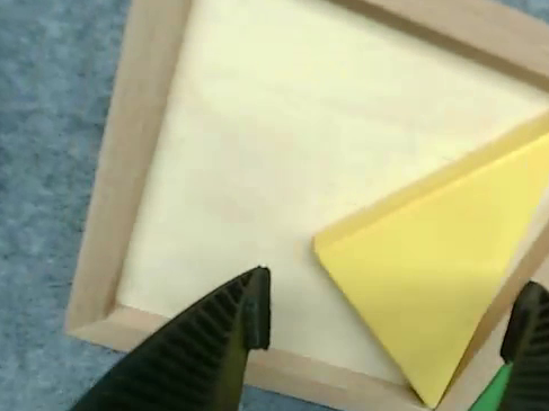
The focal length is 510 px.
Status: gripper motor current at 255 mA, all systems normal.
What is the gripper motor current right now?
The gripper motor current is 255 mA.
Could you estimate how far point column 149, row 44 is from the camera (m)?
0.113 m
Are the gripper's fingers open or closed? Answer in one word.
Open
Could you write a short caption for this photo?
A yellow block rests in a light wooden frame between two dark gripper fingers.
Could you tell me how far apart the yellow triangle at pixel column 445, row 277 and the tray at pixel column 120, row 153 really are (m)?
0.088 m
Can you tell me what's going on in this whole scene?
A shallow wooden tray with a raised rim sits on a blue-grey, fabric-like surface, with a yellow angular block inside it. Two black ridged gripper fingers reach in from the bottom and right of the view, and a bit of something green shows near the lower right corner.
